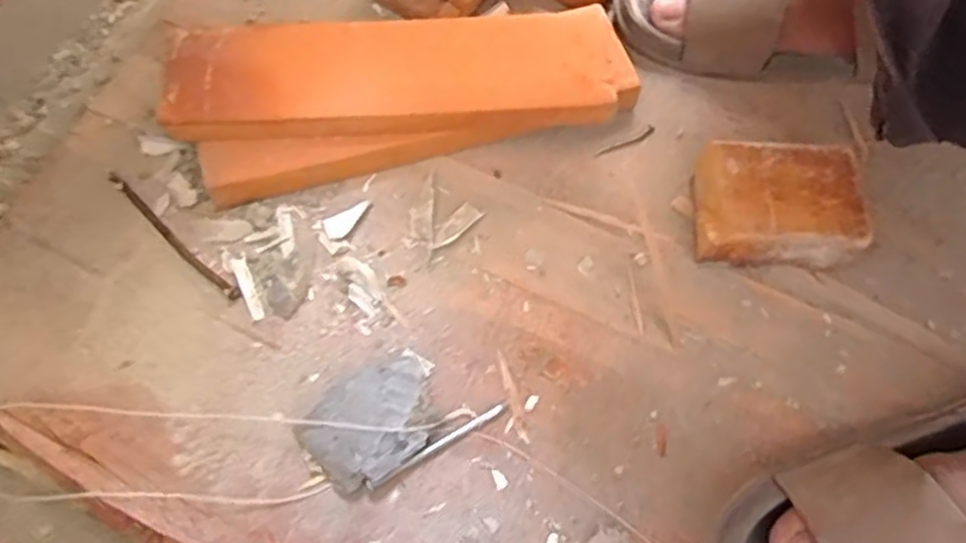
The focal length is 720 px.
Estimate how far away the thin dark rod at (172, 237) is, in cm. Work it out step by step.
Endpoints: (108, 176), (237, 298)
Physical span ≈ 8.9 cm
Apparent span = √((237 - 108)² + (298 - 176)²) = 178 px
Distance = focal length × physical span / apparent span = 720 × 8.9 / 178 = 36.0 cm
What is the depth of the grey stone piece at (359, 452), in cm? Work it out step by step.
Endpoints: (303, 449), (427, 366)
Physical span ≈ 6.7 cm
Apparent span = √((427 - 303)² + (449 - 366)²) = 149 px
Distance = focal length × physical span / apparent span = 720 × 6.7 / 149 = 32.4 cm
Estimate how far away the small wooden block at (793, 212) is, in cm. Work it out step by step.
Endpoints: (693, 205), (867, 205)
Physical span ≈ 8.6 cm
Apparent span = 867 - 693 = 174 px
Distance = focal length × physical span / apparent span = 720 × 8.6 / 174 = 35.6 cm
